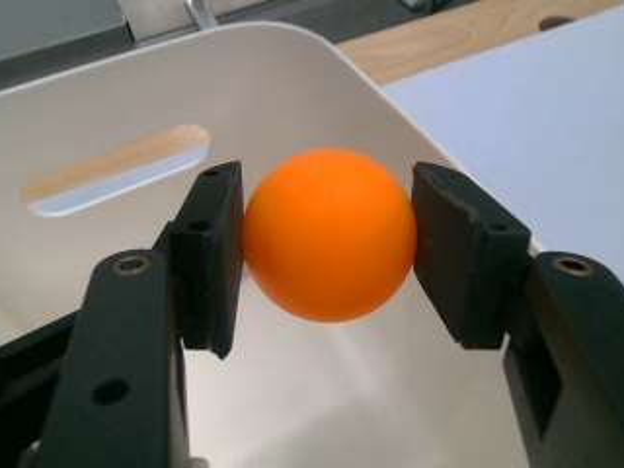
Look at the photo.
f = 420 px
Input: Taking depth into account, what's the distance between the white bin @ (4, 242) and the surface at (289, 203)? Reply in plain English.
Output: The vector from the white bin @ (4, 242) to the surface at (289, 203) has a length of 15.1 cm.
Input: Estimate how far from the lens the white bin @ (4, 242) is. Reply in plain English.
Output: In camera coordinates, the white bin @ (4, 242) has a depth of 18.1 cm.
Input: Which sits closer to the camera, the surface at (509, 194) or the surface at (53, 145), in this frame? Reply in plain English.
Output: The surface at (509, 194) and the surface at (53, 145) differ in depth, and the closer of them is the surface at (53, 145).
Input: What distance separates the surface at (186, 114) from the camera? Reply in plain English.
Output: The image puts the surface at (186, 114) at a depth of 17.9 cm.
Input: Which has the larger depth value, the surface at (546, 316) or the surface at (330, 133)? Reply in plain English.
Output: Of the surface at (546, 316) and the surface at (330, 133), the more distant from the viewpoint is the surface at (330, 133).
